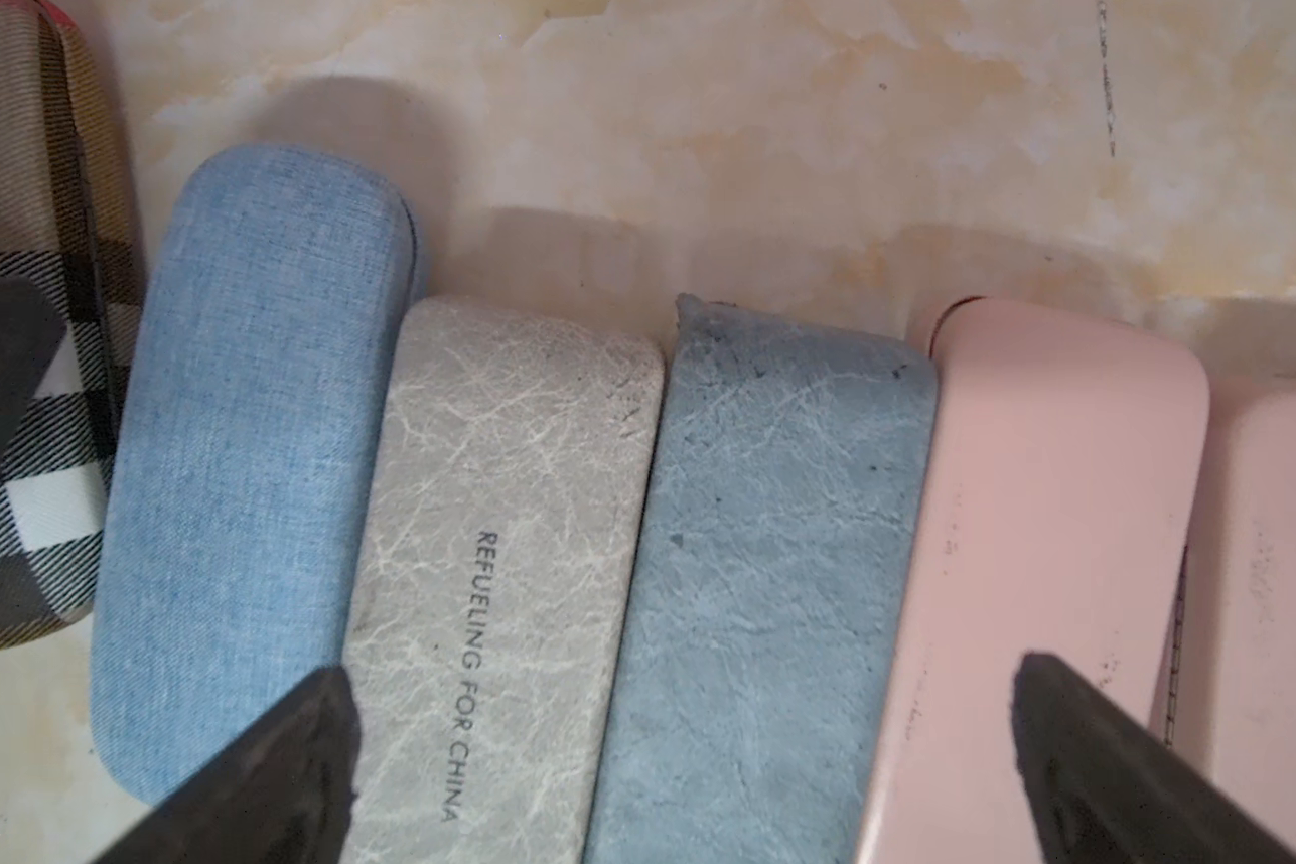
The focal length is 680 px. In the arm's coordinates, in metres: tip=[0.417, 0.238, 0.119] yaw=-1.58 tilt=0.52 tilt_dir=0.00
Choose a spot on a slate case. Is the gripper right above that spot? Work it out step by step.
Slate case: at (759, 576)
Going straight down, the gripper lands at: (679, 572)
Gap right in the picture ≈ 0.020 m
Gap up in the picture ≈ 0.000 m
Picture right, in the arm's axes = (cos(yaw), sin(yaw)) = (cos(-1.58), sin(-1.58)) = (-0.009, -1.000)
Picture up, in the arm's axes = (-sin(yaw), cos(yaw)) = (1.000, -0.009)
Move = gap right × picture right + gap up × picture up = 0.020 × (-0.009, -1.000) + 0.000 × (1.000, -0.009) = (0.000, -0.020) m
Target = tip + move = (0.417, 0.238) + (0.000, -0.020) = (0.417, 0.218) m
Distance to move = √(0.000² + (-0.020)²) = 0.02000 m
Lined up (within 0.02 m)? 0.02000 ≥ 0.02, so no
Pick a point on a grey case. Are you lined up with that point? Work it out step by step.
Grey case: at (513, 536)
Going straight down, the gripper lands at: (679, 572)
Gap right in the picture ≈ -0.041 m
Gap up in the picture ≈ 0.009 m
Picture right, in the arm's axes = (cos(yaw), sin(yaw)) = (cos(-1.58), sin(-1.58)) = (-0.009, -1.000)
Picture up, in the arm's axes = (-sin(yaw), cos(yaw)) = (1.000, -0.009)
Move = gap right × picture right + gap up × picture up = -0.041 × (-0.009, -1.000) + 0.009 × (1.000, -0.009) = (0.009, 0.041) m
Target = tip + move = (0.417, 0.238) + (0.009, 0.041) = (0.426, 0.279) m
Distance to move = √(0.009² + 0.041²) = 0.042 m
Lined up (within 0.02 m)? 0.042 ≥ 0.02, so no
